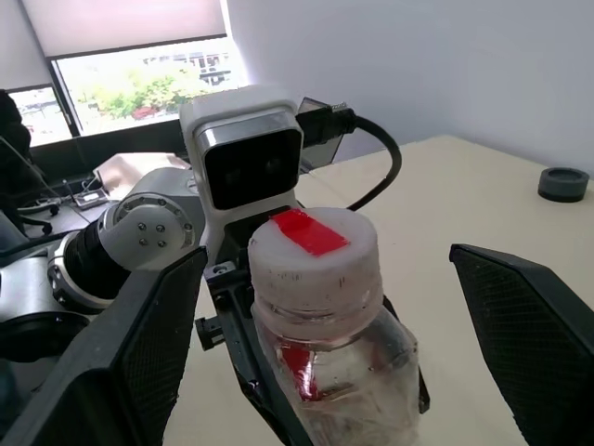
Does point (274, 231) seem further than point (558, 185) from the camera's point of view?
No

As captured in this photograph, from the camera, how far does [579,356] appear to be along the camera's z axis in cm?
6.0

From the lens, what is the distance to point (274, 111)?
15.7cm

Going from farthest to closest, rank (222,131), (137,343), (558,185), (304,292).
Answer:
(558,185) > (222,131) > (304,292) > (137,343)

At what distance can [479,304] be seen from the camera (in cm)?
9.0

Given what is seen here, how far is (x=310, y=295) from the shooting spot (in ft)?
0.33

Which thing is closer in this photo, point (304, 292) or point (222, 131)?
point (304, 292)

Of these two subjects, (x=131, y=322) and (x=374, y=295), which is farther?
(x=374, y=295)

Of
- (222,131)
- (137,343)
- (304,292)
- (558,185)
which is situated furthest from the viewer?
(558,185)

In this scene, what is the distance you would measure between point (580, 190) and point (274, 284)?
0.66 m

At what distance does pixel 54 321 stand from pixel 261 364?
22.3cm

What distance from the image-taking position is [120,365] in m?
0.06

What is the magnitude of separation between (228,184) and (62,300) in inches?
7.80

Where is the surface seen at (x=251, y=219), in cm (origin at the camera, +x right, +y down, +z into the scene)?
(-2.1, -0.2, 18.3)

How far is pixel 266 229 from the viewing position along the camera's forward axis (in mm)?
122

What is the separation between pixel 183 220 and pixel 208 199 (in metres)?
0.09

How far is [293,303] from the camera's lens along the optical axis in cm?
10.2

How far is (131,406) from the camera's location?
6.0 centimetres

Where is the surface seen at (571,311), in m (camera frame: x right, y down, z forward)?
(0.049, 0.016, 0.065)

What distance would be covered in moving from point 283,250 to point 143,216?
0.549 feet

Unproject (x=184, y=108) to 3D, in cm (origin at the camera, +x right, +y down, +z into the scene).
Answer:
(-4.7, -5.0, 15.6)

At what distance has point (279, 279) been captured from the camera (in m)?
0.10

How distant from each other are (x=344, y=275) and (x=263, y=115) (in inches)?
3.40
